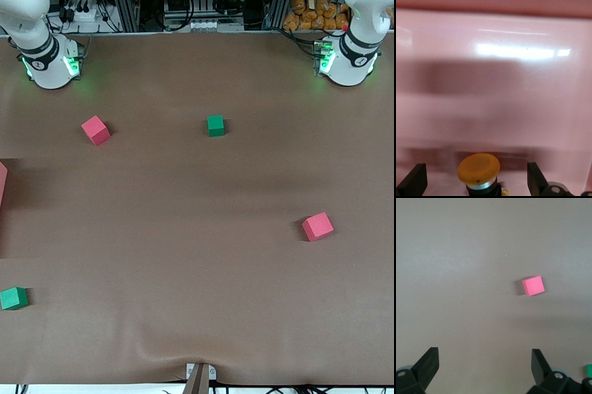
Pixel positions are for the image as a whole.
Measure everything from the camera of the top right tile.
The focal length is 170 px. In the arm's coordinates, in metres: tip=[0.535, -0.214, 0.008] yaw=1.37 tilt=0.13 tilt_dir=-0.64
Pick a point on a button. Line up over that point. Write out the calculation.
Button: pixel (479, 167)
Spot straight below the gripper: (477, 169)
Offset right in the image ≈ 0.002 m
Offset up in the image ≈ 0.004 m
Image right, in the arm's axes = (cos(yaw), sin(yaw)) = (cos(1.37), sin(1.37)) = (0.199, 0.980)
Image up, in the arm's axes = (-sin(yaw), cos(yaw)) = (-0.980, 0.199)
Move = offset right × image right + offset up × image up = 0.002 × (0.199, 0.980) + 0.004 × (-0.980, 0.199) = (-0.004, 0.003) m
Target = tip + move = (0.535, -0.214) + (-0.004, 0.003) = (0.531, -0.211) m
Distance to move = √((-0.004)² + 0.003²) = 0.005 m
Already lined up (within 0.02 m)? 0.005 < 0.02, so yes
